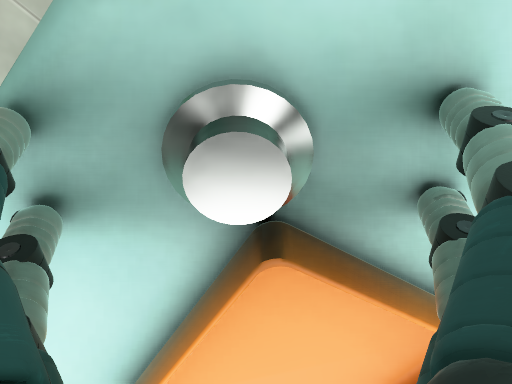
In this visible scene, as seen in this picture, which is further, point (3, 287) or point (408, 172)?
point (408, 172)

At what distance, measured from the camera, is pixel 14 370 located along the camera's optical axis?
0.157 ft

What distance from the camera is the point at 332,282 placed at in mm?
140

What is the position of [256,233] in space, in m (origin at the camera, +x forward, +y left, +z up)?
(0.150, 0.000, -0.016)

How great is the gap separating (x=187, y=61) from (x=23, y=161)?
0.230ft

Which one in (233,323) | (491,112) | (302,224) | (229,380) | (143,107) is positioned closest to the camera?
(491,112)

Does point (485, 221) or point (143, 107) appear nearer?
point (485, 221)

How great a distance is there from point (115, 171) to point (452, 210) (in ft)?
0.385

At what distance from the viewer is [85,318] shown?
186 mm

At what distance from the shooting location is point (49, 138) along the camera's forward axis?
13.5cm

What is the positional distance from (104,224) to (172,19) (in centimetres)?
8.3

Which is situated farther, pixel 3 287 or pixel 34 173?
pixel 34 173

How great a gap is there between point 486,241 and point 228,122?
0.254 feet

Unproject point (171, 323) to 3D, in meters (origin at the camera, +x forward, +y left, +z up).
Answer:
(0.190, 0.041, -0.063)

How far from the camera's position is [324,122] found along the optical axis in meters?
0.134

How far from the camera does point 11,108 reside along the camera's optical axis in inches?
5.15

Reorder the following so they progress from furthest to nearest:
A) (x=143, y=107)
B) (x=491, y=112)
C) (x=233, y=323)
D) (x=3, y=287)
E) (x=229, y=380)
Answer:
1. (x=229, y=380)
2. (x=233, y=323)
3. (x=143, y=107)
4. (x=491, y=112)
5. (x=3, y=287)

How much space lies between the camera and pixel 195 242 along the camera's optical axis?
0.162m

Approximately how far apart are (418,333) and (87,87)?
0.595 feet

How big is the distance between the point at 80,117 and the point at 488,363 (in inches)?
5.07

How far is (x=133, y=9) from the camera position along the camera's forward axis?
11.4cm

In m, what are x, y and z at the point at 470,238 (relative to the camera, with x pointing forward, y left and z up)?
(0.071, -0.039, -0.008)

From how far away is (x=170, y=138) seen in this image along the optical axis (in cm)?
13.0
